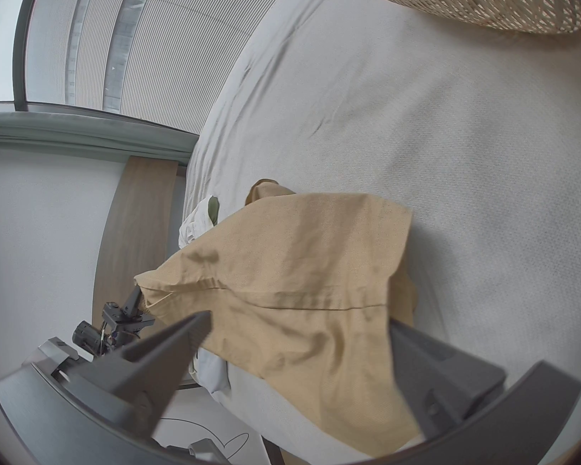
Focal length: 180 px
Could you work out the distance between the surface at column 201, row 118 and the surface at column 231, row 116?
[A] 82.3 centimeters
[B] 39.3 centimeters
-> [A] 82.3 centimeters
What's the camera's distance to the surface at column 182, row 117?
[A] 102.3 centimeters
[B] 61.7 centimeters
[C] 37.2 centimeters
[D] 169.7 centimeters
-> [A] 102.3 centimeters
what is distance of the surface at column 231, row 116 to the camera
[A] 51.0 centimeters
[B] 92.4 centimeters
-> [A] 51.0 centimeters
